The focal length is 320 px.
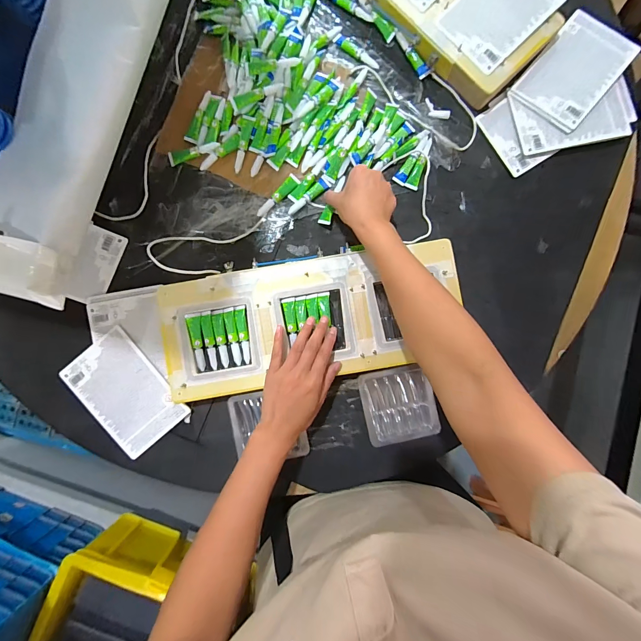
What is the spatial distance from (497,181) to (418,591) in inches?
20.83

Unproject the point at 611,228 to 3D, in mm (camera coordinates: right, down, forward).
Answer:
(458, -145, 492)

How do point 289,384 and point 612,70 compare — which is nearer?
point 289,384

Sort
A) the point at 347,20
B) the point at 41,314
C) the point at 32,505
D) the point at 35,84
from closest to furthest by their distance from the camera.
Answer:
the point at 35,84 < the point at 41,314 < the point at 347,20 < the point at 32,505

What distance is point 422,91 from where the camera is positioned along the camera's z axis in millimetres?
499

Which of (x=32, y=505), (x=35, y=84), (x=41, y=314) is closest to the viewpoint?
(x=35, y=84)

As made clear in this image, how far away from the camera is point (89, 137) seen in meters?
0.35

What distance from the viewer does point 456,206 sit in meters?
0.49

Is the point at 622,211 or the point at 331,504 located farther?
the point at 622,211

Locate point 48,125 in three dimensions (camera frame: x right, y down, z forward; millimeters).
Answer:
(-284, -203, 334)

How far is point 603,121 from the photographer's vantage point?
18.68 inches

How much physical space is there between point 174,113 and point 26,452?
847mm

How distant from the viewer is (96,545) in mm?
577

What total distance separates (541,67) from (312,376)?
588 mm

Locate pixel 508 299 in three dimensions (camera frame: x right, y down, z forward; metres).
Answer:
(0.283, -0.031, 0.476)

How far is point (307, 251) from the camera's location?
499 mm

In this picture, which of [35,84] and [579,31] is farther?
[579,31]

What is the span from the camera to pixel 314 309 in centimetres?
45.7

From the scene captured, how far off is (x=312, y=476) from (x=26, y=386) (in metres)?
0.45

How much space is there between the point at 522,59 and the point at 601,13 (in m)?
0.18

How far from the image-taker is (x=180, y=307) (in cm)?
45.7

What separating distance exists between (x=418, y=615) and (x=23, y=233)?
0.48 meters

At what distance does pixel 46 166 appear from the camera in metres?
0.34
